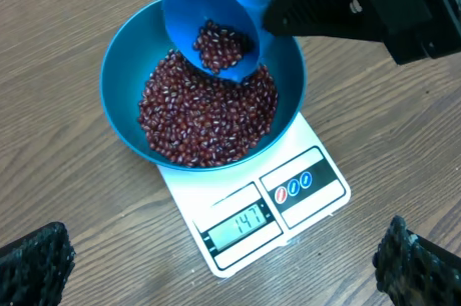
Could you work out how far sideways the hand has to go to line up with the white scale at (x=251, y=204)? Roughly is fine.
19mm right or so.
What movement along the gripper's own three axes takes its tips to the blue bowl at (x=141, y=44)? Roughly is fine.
Move the gripper 83mm left, 7mm up and 236mm forward.
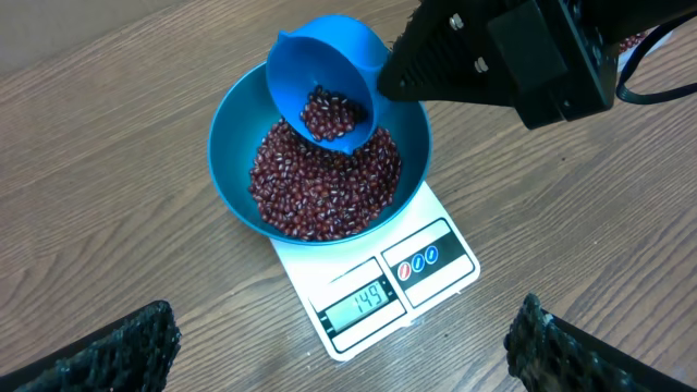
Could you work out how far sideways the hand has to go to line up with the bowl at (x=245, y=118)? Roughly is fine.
89mm left or so.
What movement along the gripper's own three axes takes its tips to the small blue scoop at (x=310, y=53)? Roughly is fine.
Move the gripper 27mm left, 53mm up and 193mm forward.
